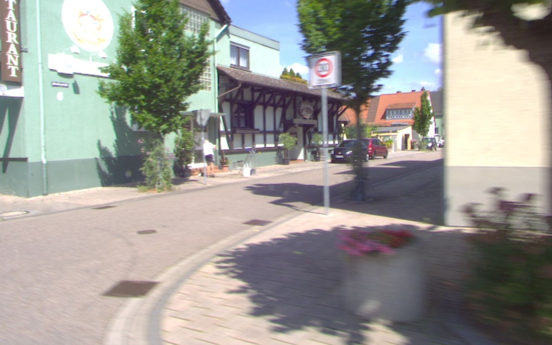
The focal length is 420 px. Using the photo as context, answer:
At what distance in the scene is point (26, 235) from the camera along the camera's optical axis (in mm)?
7405

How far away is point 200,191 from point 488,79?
9962mm

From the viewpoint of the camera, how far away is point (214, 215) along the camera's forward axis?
9228 mm

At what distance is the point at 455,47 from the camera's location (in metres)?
6.49

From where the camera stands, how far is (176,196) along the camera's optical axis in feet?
42.1

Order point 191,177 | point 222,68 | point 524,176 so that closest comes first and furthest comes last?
point 524,176
point 191,177
point 222,68

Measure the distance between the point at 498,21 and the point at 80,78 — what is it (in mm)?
13808

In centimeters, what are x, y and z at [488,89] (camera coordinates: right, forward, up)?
(316, 634, 120)

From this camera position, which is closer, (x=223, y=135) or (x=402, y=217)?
(x=402, y=217)

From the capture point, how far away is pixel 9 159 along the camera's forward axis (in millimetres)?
13134

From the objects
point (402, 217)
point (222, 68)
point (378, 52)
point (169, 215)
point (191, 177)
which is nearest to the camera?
point (402, 217)

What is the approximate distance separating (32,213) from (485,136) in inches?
400

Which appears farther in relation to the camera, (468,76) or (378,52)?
(378,52)

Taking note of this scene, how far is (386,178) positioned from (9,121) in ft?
45.2

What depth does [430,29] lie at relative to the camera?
11.5ft

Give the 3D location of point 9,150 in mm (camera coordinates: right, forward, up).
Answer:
(-8549, 13059, 691)

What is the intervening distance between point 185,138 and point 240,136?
208 inches

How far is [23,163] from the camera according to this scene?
12.8 meters

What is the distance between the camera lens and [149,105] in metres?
13.4

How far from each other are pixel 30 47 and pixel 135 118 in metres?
3.76

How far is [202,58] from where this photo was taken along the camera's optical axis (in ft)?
44.5

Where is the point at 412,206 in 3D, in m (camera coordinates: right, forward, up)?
(2.91, 9.17, -0.69)

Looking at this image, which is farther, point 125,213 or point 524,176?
point 125,213
